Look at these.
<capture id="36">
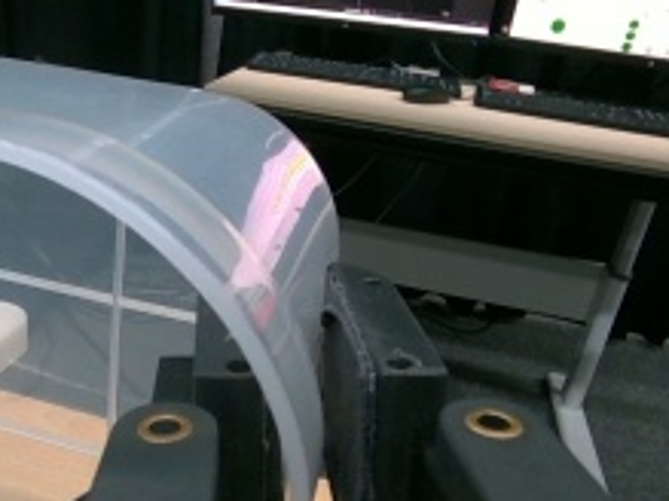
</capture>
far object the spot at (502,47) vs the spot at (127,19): the spot at (127,19)
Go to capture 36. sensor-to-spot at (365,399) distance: 0.08 m
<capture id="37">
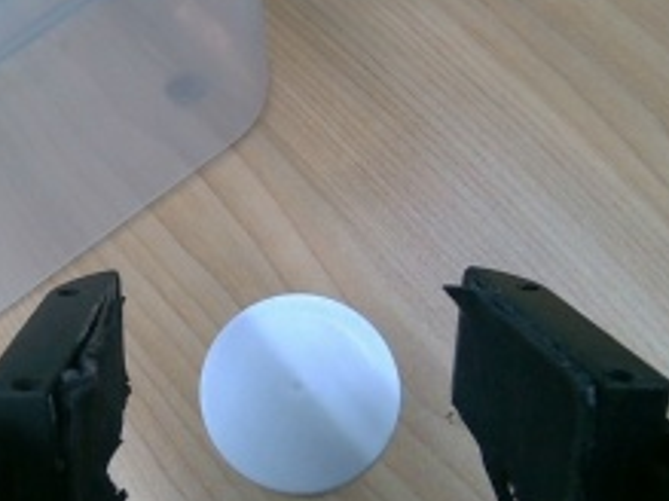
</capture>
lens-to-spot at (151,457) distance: 0.18 m
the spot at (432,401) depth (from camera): 0.19 m
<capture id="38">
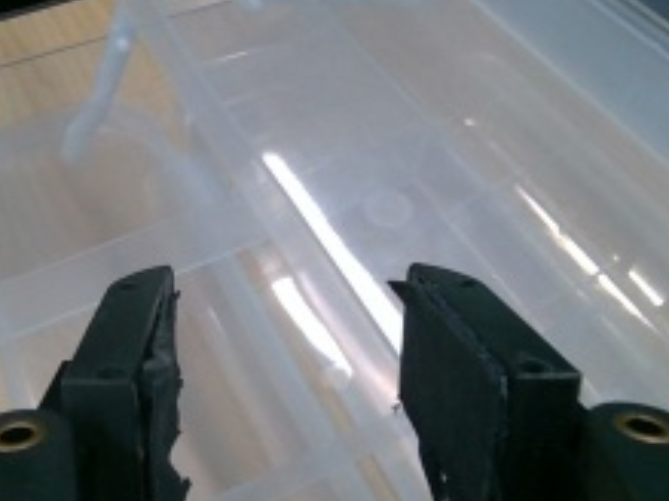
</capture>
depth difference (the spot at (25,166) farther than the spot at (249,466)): 0.10 m
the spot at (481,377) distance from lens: 0.08 m
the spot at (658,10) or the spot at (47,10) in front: the spot at (658,10)
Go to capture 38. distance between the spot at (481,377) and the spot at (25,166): 0.39 m
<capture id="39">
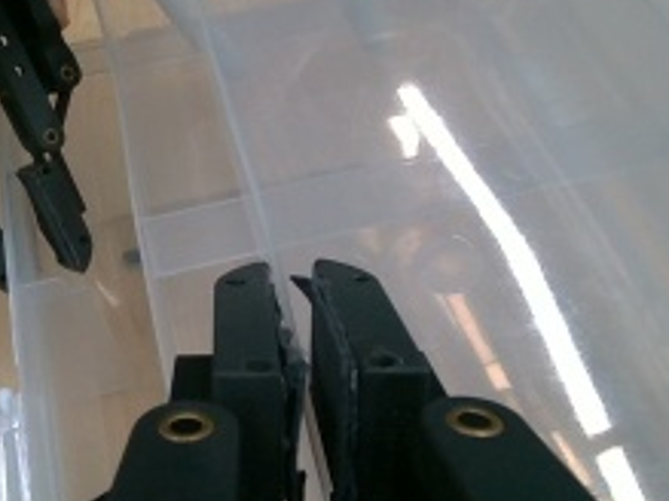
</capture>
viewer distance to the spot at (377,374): 0.08 m
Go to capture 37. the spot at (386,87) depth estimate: 0.22 m
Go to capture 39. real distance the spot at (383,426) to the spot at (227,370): 0.02 m
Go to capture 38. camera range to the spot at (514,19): 0.23 m
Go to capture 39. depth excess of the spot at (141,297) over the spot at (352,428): 0.22 m
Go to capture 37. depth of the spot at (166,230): 0.20 m
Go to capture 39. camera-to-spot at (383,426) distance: 0.08 m
